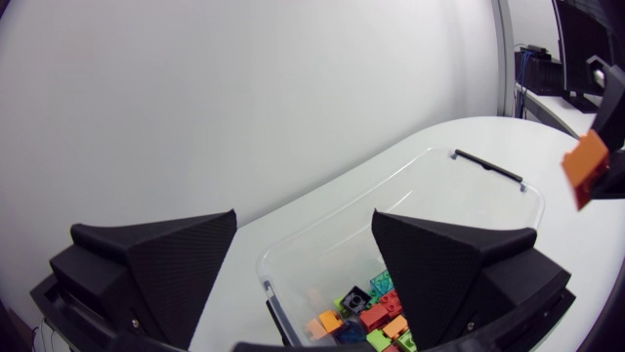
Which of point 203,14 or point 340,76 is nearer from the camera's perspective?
point 203,14

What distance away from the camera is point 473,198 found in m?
0.23

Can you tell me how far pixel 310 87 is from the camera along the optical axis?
47.2 centimetres

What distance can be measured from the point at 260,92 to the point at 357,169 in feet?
1.06

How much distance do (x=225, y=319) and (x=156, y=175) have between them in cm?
31.3

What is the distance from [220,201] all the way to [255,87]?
10.41 inches

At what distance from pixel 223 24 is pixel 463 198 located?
498 mm

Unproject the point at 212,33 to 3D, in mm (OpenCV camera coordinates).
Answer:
(-171, -237, 344)

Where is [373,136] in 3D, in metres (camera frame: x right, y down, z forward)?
(0.199, -0.065, 0.606)

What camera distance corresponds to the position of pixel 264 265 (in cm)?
18.9

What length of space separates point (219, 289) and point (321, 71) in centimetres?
50.9

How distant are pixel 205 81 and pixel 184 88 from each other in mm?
44

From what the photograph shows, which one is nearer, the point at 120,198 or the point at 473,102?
the point at 120,198

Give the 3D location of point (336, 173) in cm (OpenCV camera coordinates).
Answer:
(8.9, 3.8, 59.2)

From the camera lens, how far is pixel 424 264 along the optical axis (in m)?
0.06

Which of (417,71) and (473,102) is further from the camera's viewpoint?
(473,102)

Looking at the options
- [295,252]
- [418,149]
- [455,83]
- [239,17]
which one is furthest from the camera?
[455,83]

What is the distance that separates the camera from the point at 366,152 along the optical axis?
0.61 metres

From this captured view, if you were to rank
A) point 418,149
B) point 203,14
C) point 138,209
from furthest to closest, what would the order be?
point 418,149
point 138,209
point 203,14

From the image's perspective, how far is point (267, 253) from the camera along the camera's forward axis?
0.653ft

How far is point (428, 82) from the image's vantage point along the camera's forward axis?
63.8cm

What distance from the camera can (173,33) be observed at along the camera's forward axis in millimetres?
310

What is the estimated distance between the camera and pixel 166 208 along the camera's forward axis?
421mm
